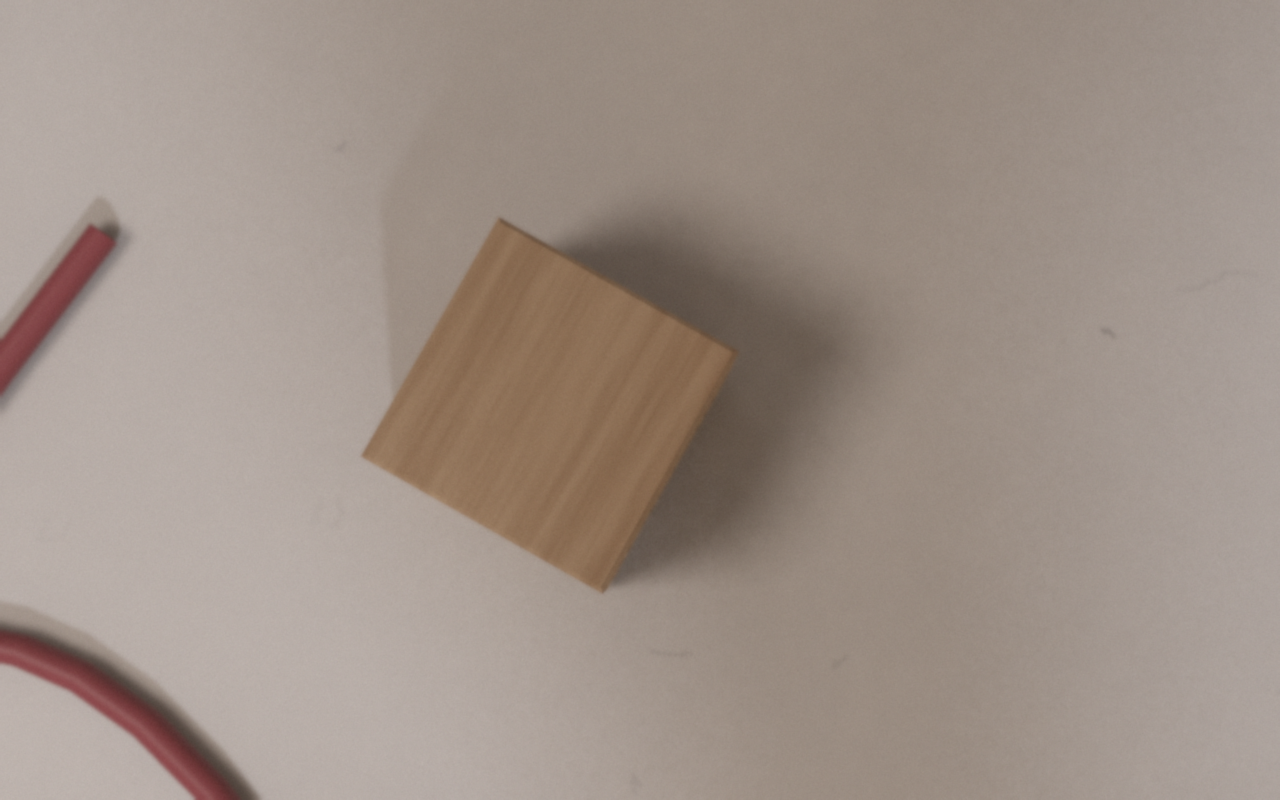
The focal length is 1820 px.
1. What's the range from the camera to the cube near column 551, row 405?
24.4 cm
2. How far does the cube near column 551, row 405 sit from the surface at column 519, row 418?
0.5 cm
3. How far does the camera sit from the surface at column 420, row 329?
28.3 cm
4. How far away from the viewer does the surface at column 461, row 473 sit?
24.3 cm
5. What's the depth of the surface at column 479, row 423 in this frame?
24.4 cm
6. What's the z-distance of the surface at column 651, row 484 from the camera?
24.3 cm
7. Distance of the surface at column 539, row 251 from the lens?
24.6 cm
